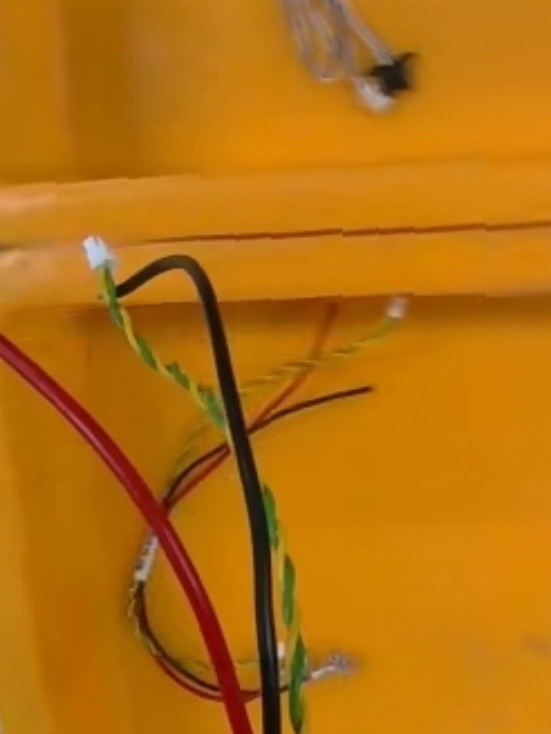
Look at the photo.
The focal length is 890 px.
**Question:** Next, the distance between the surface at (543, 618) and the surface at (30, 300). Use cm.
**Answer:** 20.2 centimeters.

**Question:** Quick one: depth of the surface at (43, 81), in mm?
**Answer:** 284 millimeters.

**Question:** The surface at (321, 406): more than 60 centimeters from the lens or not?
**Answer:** No.

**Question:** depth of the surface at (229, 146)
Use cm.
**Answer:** 29.2 centimeters.

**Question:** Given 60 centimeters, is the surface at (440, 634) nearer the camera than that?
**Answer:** Yes.

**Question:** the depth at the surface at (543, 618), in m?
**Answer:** 0.303 meters.

